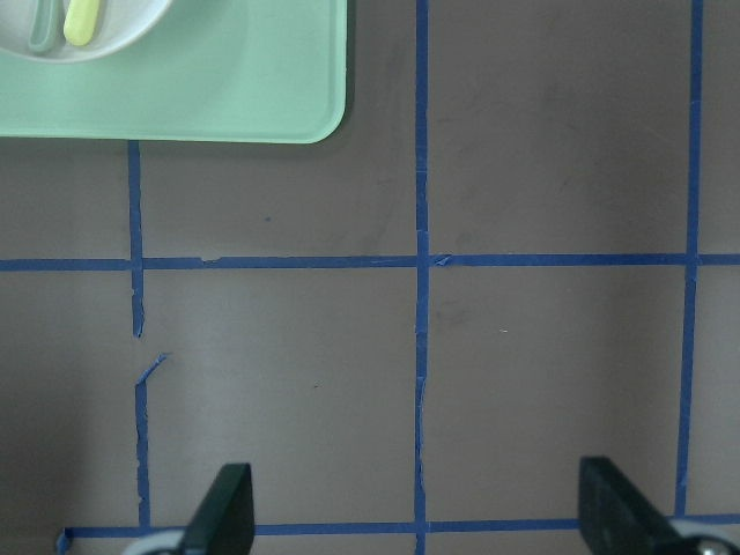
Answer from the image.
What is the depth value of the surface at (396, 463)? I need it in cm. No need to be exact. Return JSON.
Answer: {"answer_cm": 47}
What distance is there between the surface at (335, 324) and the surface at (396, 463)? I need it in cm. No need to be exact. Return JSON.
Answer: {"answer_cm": 13}
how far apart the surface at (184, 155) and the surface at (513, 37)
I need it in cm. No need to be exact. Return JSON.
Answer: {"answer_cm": 29}
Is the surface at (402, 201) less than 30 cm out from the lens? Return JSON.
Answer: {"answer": false}
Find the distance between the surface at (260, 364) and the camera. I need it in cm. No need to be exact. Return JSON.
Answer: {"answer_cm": 46}
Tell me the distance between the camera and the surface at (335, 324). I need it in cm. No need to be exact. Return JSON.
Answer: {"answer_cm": 46}
